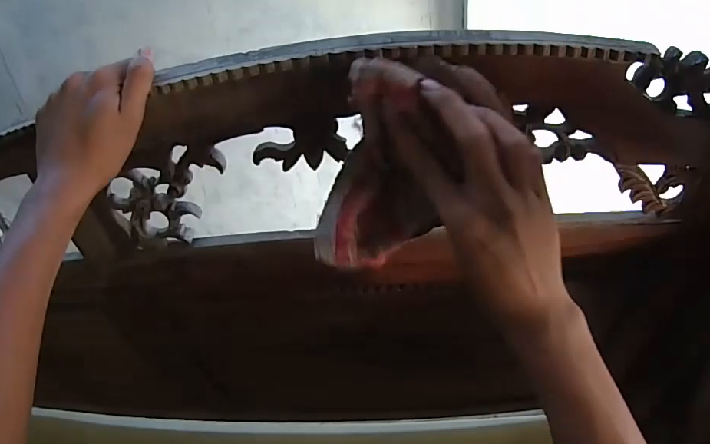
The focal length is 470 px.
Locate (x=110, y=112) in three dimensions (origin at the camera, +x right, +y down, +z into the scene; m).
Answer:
(-0.174, -0.083, 0.300)

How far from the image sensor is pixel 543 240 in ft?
0.988

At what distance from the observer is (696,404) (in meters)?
0.428

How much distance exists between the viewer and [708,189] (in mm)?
376

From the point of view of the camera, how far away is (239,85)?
1.079 ft

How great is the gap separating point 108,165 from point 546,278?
315 millimetres

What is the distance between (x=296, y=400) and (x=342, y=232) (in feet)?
1.637

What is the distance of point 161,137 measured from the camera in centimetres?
36.8

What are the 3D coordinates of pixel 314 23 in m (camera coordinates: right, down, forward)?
(-0.142, -0.675, 1.494)

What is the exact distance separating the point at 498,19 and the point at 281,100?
118.4 cm

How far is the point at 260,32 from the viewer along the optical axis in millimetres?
1533

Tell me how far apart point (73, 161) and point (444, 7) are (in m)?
1.382

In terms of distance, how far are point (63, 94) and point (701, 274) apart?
2.134 ft

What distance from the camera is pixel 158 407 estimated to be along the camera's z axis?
74.0 centimetres

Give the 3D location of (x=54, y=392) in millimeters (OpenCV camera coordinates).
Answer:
(-630, 326, 786)

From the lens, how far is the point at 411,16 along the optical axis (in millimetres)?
1441

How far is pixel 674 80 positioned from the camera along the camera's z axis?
311mm
